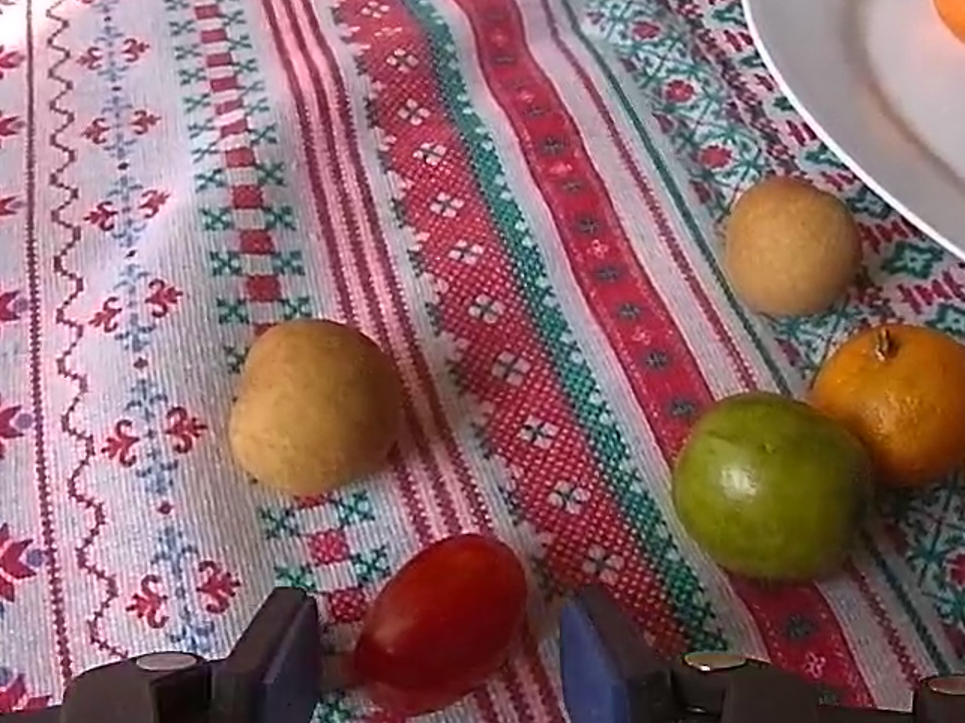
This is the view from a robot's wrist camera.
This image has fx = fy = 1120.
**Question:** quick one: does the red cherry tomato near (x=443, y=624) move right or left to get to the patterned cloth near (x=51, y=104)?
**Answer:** Left.

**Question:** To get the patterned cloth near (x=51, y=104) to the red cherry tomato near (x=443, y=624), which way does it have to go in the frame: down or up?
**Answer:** Down.

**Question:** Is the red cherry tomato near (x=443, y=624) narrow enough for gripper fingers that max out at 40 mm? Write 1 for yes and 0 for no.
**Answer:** 1

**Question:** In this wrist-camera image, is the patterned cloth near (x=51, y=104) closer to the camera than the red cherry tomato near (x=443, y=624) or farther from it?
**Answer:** Farther.

